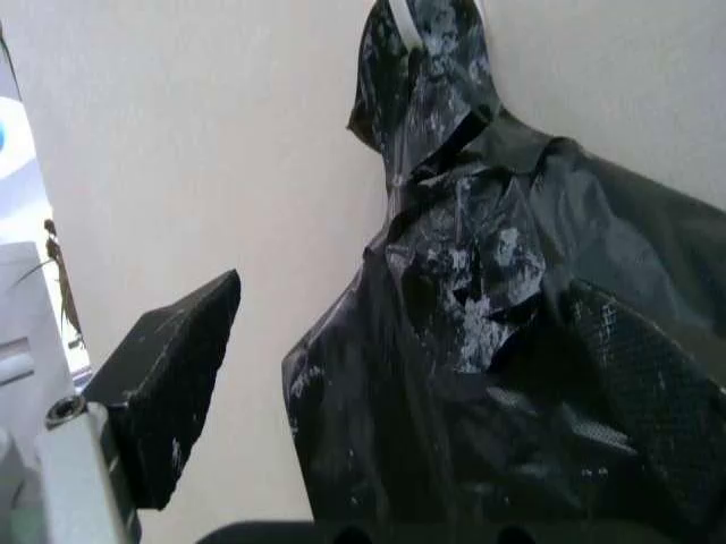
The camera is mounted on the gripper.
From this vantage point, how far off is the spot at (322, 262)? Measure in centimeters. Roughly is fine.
about 25 centimeters
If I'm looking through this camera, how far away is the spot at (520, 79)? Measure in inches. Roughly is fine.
about 7 inches
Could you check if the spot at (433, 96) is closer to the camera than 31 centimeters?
yes
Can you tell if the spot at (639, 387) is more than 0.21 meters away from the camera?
no
